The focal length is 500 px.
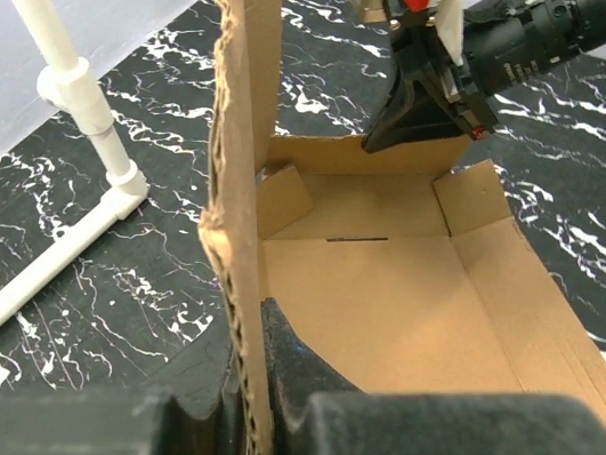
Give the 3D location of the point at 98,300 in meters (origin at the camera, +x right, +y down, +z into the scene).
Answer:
(-0.205, 0.073, 0.475)

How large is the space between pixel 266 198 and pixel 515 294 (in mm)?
219

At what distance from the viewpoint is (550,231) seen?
0.48m

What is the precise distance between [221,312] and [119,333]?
100 millimetres

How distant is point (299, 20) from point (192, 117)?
8.80 inches

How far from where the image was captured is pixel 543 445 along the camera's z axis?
0.106 ft

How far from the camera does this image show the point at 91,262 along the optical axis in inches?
19.73

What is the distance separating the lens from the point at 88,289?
48.3 cm

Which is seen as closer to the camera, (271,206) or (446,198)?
(271,206)

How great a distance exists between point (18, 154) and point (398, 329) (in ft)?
1.70

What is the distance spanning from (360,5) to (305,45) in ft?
1.43

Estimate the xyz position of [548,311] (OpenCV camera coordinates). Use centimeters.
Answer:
(19.2, 6.7, 40.1)

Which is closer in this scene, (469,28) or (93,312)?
(469,28)

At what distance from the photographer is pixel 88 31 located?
0.65 metres

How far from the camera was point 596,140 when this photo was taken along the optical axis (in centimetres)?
53.9

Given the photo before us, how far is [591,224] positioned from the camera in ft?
1.58

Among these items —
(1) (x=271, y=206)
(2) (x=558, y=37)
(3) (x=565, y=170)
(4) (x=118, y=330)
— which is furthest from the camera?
(3) (x=565, y=170)

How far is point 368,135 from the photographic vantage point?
15.54 inches

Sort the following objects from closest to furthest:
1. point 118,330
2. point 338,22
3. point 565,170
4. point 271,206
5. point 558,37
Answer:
1. point 558,37
2. point 271,206
3. point 118,330
4. point 565,170
5. point 338,22

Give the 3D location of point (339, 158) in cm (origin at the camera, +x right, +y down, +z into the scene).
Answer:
(3.0, -5.9, 43.0)

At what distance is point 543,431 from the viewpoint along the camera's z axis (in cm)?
3.3

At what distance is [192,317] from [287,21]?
459 millimetres

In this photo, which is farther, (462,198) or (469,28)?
(462,198)
